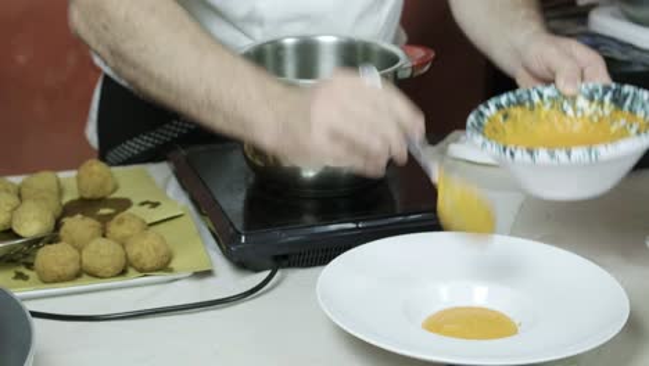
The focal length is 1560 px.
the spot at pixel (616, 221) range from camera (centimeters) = 187
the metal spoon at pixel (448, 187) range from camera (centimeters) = 162
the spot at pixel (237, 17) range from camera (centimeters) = 206
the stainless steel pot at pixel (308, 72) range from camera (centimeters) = 192
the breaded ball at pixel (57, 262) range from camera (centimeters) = 169
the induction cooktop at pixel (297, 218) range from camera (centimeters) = 176
